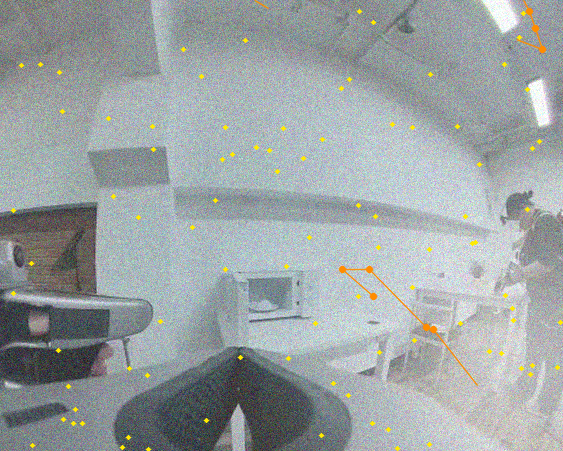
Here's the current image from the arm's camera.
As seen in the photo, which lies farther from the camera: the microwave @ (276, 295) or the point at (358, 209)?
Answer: point at (358, 209)
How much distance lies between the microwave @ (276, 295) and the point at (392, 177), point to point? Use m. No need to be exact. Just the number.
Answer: 1.35
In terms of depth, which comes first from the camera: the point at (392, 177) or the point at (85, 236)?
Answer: point at (85, 236)
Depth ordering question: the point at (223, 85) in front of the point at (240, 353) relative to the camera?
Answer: no
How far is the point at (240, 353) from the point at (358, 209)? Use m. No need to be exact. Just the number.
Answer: 1.63
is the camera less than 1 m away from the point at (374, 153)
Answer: no
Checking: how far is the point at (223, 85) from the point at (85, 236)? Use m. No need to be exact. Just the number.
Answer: 1.29
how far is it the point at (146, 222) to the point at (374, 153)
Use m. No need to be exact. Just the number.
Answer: 1.69
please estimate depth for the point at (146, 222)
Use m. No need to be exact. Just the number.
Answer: 0.83
